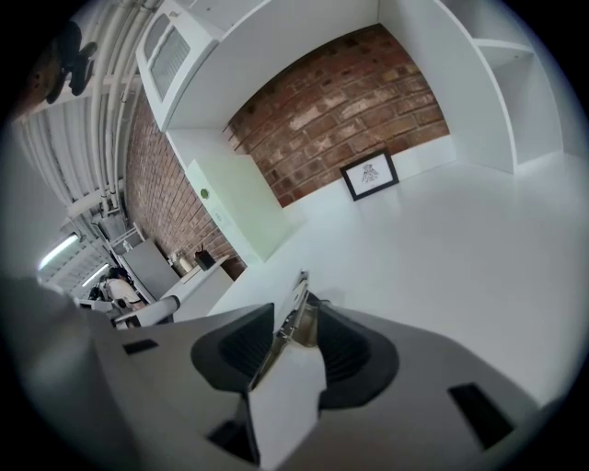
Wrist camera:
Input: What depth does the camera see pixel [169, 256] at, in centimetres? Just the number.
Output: 121.9
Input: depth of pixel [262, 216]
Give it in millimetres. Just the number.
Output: 414
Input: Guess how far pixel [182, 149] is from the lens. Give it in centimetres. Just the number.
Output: 29.7
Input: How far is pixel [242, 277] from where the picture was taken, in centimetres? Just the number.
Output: 36.5
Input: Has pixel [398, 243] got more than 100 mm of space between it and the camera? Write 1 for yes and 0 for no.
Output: 1
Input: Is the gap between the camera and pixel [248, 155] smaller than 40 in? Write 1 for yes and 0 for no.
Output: 1
